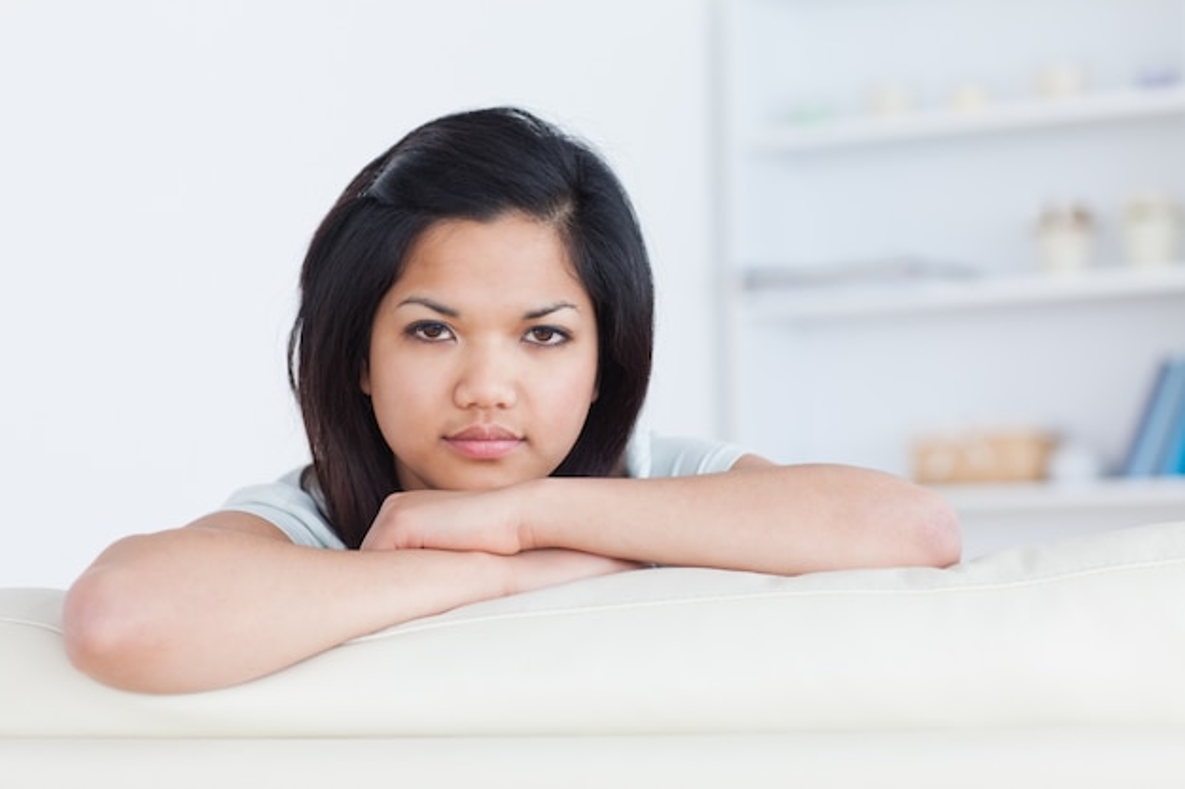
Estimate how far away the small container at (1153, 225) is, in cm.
374.4
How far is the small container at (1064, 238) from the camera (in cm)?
382.4
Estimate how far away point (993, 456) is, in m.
3.88
